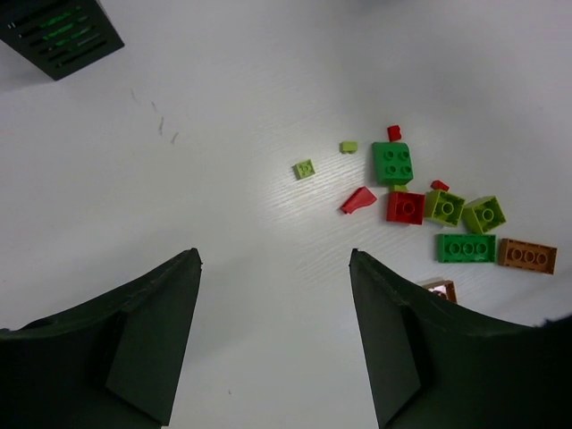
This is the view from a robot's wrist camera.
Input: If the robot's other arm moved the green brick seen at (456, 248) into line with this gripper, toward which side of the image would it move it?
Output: left
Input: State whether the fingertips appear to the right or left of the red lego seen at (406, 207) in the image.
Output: left
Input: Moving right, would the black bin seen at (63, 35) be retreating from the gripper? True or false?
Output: false
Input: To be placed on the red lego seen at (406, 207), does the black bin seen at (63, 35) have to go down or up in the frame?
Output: down
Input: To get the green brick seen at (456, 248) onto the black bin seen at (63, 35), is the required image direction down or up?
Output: up
